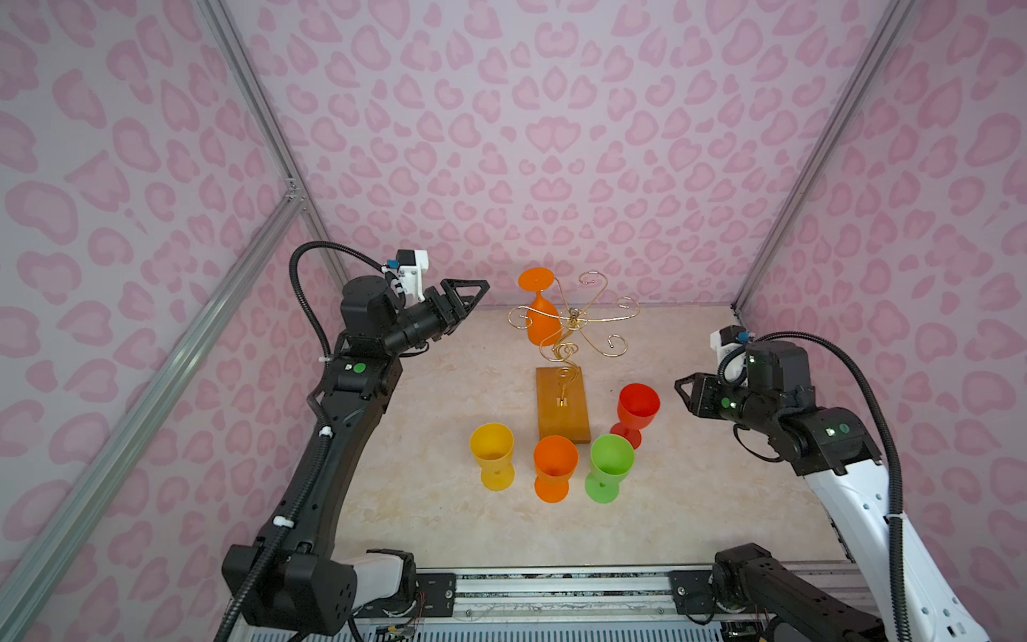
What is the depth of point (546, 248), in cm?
110.6
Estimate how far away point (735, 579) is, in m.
0.648
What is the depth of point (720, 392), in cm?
60.4
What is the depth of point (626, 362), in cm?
109.5
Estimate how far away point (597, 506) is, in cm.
85.6
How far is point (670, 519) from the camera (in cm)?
84.1
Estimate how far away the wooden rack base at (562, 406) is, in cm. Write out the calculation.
Edges: (537, 407), (586, 404)
True size ≈ 12.2 cm
Size in pixels = √((586 − 537)² + (407 − 404)²) = 49 px
Focal length ≈ 400 px
Depth = focal length × true size / size in pixels = 400 × 12.2 / 49 = 99.6 cm
